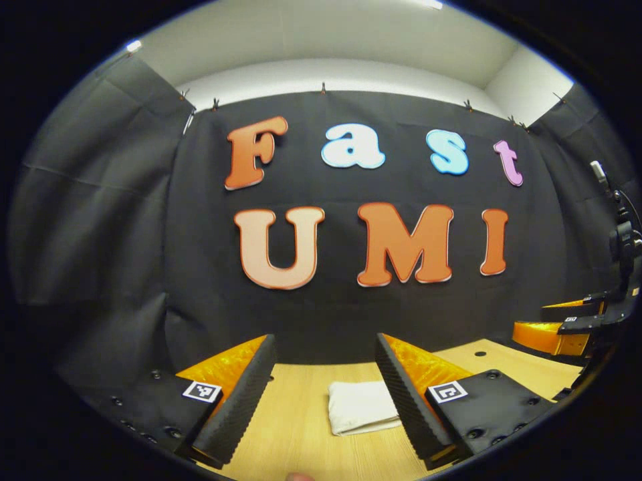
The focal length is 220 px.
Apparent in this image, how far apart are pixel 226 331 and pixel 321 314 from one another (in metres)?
0.28

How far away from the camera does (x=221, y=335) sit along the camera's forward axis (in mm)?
507

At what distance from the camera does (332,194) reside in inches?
20.76

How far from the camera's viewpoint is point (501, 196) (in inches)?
18.87

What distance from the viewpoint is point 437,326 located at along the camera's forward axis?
47.9cm

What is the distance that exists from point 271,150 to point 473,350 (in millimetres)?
867

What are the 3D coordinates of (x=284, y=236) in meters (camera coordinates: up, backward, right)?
(0.011, -0.529, -0.091)

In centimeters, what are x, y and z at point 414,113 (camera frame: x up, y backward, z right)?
(46.1, -51.8, 29.2)

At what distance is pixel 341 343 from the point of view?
49.5 centimetres

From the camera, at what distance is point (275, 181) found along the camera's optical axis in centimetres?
53.8

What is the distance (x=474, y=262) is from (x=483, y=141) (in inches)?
18.50

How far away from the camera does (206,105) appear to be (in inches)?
23.14

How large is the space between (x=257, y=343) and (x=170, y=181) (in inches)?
27.73

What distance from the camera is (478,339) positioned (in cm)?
45.9

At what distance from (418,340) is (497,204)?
1.695 ft

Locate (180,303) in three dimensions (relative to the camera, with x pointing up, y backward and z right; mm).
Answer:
(-214, -521, -425)

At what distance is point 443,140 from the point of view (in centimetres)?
50.5

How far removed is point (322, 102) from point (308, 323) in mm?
736
